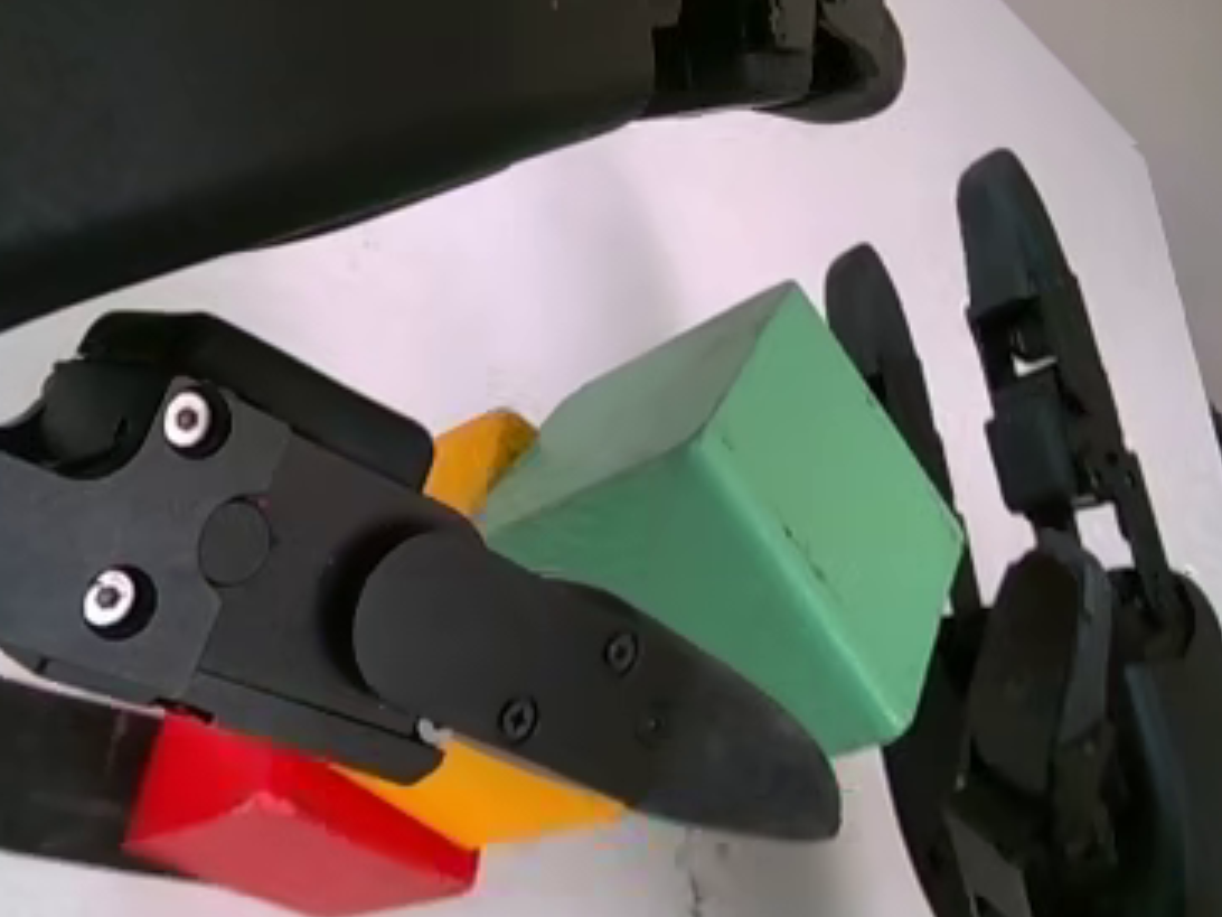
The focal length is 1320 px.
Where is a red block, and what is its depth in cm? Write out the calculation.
Pixel: (240, 814)
Endpoints: (142, 781), (467, 889)
Apparent size = √((467 - 142)² + (889 - 781)²) = 342 px
True size ≈ 6.0 cm
Depth = focal length · true size / apparent size = 1320 · 6.0 / 342 = 23.2 cm
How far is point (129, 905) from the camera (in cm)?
22.4
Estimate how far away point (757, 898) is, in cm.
35.1
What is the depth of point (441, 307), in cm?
33.1
